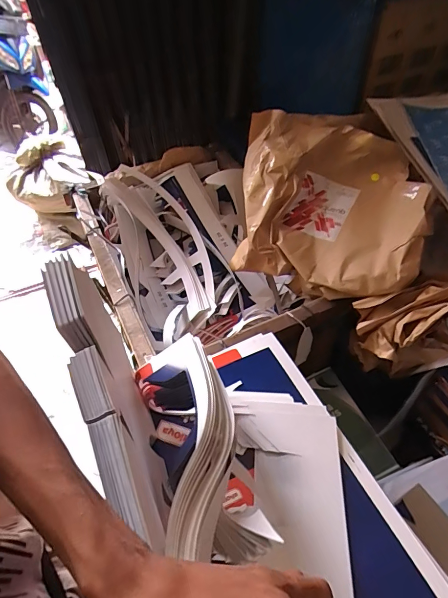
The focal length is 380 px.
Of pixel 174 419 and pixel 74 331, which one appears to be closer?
pixel 74 331

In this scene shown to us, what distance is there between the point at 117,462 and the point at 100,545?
0.104 meters

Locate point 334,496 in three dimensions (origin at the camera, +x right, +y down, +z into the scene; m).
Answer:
(0.173, 0.310, 0.598)

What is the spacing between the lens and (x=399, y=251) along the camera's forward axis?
2.688 ft

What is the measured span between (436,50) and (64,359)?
1984 mm

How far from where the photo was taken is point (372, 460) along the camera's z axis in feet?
3.229

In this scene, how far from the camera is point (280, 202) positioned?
36.85 inches

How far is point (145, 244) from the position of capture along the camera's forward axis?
132.6 centimetres

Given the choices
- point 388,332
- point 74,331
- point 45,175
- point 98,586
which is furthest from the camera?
point 45,175

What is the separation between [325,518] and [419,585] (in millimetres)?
151

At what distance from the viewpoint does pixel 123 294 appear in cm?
97.6

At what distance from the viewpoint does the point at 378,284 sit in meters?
0.838

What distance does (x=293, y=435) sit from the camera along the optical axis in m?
0.655

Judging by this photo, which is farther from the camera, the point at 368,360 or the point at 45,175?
the point at 45,175

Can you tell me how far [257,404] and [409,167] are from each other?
625 mm

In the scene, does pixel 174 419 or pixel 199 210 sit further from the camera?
pixel 199 210

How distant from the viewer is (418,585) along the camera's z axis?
548 millimetres

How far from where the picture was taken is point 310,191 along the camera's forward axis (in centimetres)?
92.9

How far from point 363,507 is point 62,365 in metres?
1.810

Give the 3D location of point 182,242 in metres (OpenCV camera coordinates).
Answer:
(-0.156, -0.211, 1.427)

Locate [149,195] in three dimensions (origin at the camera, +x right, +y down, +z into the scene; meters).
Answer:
(-0.253, -0.353, 1.300)

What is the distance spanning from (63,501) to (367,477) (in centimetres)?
55.9

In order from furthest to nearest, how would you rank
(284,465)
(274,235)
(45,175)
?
(45,175) → (274,235) → (284,465)
